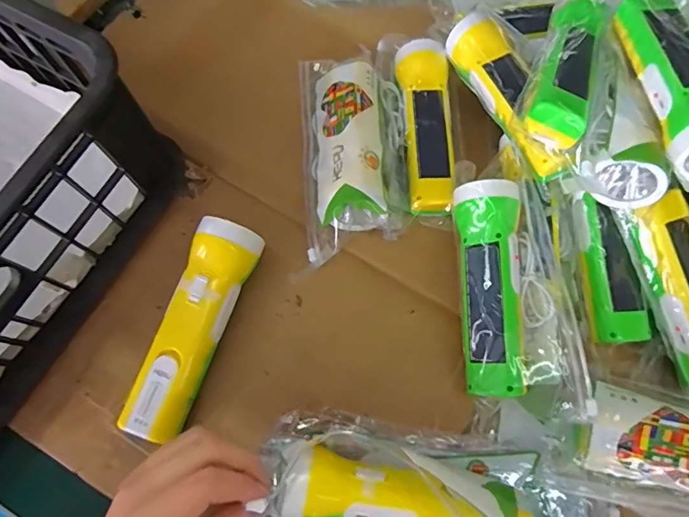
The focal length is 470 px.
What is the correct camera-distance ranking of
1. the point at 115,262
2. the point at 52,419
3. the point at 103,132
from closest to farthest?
the point at 103,132 → the point at 52,419 → the point at 115,262

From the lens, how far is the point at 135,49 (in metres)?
0.50

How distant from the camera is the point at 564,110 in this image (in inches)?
12.78

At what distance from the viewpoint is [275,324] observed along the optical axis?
39.4cm

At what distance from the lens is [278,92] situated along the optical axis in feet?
1.71

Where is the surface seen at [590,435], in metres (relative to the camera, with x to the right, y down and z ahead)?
(0.180, 0.129, 0.336)

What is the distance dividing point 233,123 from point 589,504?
475 mm

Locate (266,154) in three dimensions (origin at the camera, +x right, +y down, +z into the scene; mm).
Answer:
(-82, -110, 501)

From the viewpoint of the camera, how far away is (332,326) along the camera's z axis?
1.274ft

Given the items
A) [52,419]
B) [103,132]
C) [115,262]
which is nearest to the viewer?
[103,132]

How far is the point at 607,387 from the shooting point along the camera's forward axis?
342 mm

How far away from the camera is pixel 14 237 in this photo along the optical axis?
297mm

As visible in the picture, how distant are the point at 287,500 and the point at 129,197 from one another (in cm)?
26.0

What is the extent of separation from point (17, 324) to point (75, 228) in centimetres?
8.1

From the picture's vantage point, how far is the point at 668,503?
0.34 metres

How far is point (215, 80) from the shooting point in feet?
1.69

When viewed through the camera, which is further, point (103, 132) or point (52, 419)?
point (52, 419)

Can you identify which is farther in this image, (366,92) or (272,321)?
(366,92)

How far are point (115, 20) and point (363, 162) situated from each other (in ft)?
1.08

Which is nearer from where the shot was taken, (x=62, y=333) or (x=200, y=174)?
(x=62, y=333)

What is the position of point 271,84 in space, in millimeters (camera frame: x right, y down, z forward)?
(-80, -192, 522)

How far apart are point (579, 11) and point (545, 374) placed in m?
0.31

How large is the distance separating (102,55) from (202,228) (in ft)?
0.43
